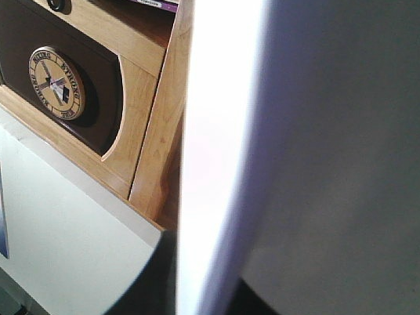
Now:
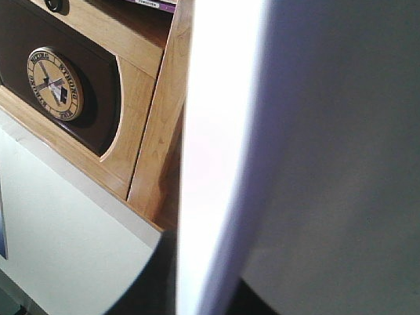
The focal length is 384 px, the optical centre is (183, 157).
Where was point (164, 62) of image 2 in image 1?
[167, 61]
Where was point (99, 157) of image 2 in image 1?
[100, 156]
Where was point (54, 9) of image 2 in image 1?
[56, 9]
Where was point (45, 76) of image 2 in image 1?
[47, 75]
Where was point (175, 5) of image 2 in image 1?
[178, 5]
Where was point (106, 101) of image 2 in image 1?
[108, 100]
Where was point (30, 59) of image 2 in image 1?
[33, 59]
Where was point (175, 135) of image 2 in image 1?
[177, 135]
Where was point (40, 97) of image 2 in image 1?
[42, 96]
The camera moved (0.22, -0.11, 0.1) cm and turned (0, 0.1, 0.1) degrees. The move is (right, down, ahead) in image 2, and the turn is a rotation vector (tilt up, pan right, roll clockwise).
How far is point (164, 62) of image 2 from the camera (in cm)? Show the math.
Same point in image 1: (167, 61)
Lens distortion: small
Without the rotation = (167, 61) rotated by (0, -0.1, -0.1) degrees = (166, 61)
Parallax in x = 166 - 164 = 2 px, too small to triangulate
Depth ~ 64.2 cm
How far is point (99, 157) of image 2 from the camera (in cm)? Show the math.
Same point in image 1: (100, 156)
Lens distortion: small
Without the rotation = (100, 156) rotated by (0, -0.1, -0.1) degrees = (99, 156)
Parallax in y = 156 - 157 = -1 px, too small to triangulate
Depth ~ 89.5 cm
